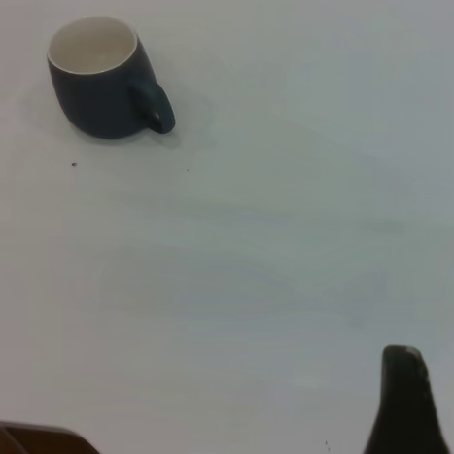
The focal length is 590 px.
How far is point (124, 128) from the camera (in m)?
0.586
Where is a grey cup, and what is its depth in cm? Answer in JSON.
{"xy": [98, 95], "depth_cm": 53.9}
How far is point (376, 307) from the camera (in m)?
0.512
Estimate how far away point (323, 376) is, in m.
0.479
